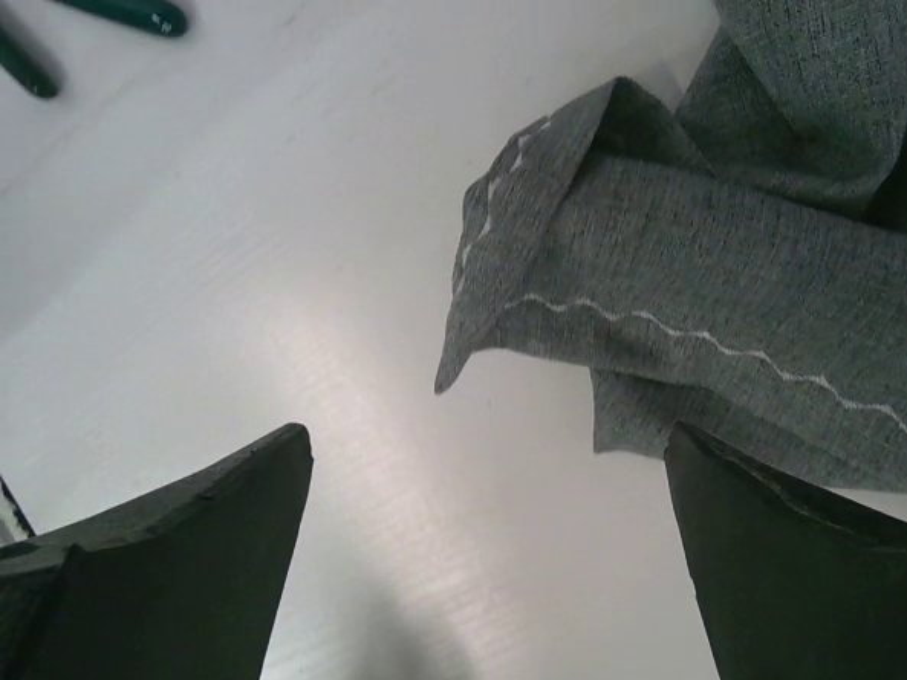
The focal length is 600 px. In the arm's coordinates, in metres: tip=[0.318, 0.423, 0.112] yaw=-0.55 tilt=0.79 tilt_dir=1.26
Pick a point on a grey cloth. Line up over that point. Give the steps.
Grey cloth: pixel (753, 263)
Spot straight below the gripper: (541, 377)
Offset right in the image ≈ 0.072 m
Offset up in the image ≈ 0.044 m
Image right, in the arm's axes = (cos(yaw), sin(yaw)) = (cos(-0.55), sin(-0.55)) = (0.853, -0.523)
Image up, in the arm's axes = (-sin(yaw), cos(yaw)) = (0.523, 0.853)
Move = offset right × image right + offset up × image up = 0.072 × (0.853, -0.523) + 0.044 × (0.523, 0.853) = (0.084, 0.000) m
New position = tip + move = (0.318, 0.423) + (0.084, 0.000) = (0.402, 0.423) m
Length of the move = √(0.084² + 0.000²) = 0.084 m
Lined up to begin with (within 0.02 m)? 0.084 ≥ 0.02, so no
